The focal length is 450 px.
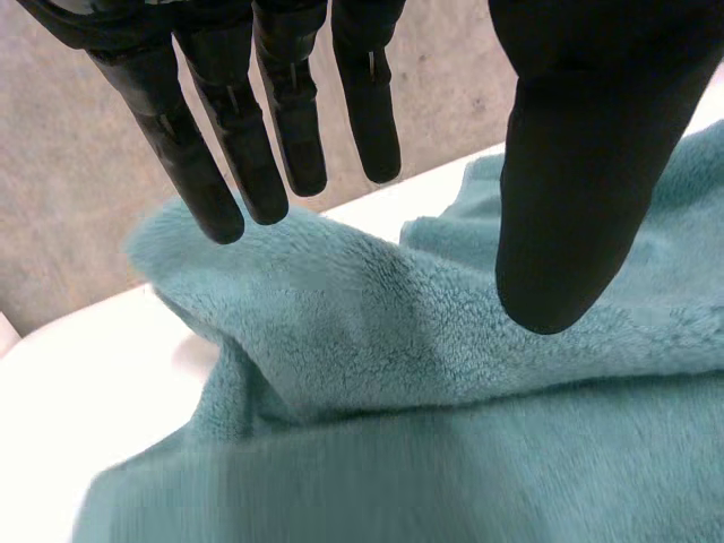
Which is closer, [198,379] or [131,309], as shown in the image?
[198,379]

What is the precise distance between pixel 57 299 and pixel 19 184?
0.542 ft

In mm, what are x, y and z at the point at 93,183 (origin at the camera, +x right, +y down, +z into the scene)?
(-372, -126, 608)

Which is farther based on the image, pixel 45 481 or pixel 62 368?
pixel 62 368

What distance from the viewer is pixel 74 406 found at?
37.5 centimetres

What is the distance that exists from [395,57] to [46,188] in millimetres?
526

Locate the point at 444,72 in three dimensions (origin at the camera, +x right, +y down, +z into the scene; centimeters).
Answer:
(12.7, -31.9, 69.6)

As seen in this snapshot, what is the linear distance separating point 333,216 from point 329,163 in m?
0.088

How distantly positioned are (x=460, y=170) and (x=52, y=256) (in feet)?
1.996

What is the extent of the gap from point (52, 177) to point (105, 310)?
193mm

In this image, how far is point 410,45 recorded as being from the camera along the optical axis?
2.196 ft

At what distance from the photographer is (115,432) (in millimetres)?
320

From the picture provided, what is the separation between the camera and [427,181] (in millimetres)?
683

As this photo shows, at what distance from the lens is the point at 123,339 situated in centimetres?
48.2

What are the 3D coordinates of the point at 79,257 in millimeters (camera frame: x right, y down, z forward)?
(-407, -26, 633)

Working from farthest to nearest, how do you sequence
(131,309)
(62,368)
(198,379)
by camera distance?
(131,309), (62,368), (198,379)

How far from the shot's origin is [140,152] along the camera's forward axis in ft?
2.011

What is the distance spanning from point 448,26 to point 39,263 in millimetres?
693

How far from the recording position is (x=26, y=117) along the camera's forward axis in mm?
564

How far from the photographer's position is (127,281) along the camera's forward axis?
660 mm

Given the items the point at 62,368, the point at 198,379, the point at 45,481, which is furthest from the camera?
the point at 62,368

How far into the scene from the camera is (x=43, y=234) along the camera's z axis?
61.1 centimetres

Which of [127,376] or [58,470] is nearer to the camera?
[58,470]
